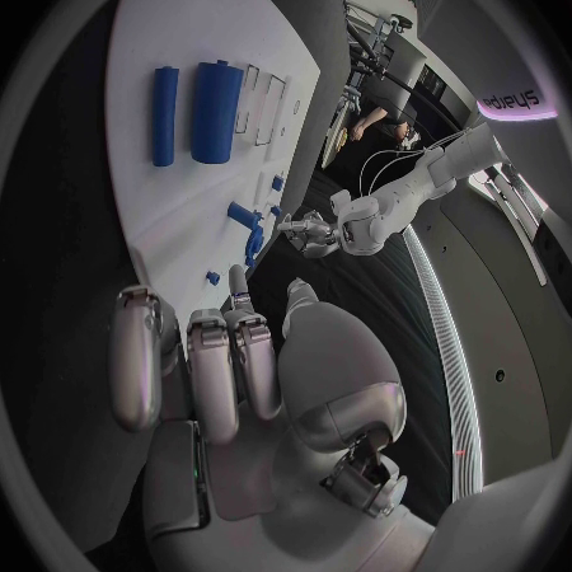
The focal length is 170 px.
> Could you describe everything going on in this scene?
A metallic robot hand reaches over a white surface holding several blue parts, some of them cylindrical, along with some thin rectangular outlines. Another white robotic arm with a hand reaches in from the right. In the background, part of a person in dark clothing is visible, and a lit strip runs along the right side.
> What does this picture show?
It shows a wide-angle view of a robot hand and a second robotic arm near a white surface with blue parts on it.
> is the peg at pixel column 242, row 216 further away than 3 inches from cam
Yes or no?
yes
> What's the camera's distance to the spot at pixel column 219, row 231 (inches)? Reply in plain English.
7.8 inches from the camera.
> Along the viewing direction, how far away is the cylinder at pixel column 217, row 111 (inches)? Reply in plain English.
3.5 inches or so.
> Range to the board at pixel column 153, row 216 (inches)? Reply in plain English.
Maybe 4.2 inches.
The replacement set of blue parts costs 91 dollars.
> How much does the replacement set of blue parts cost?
It costs 91 dollars.
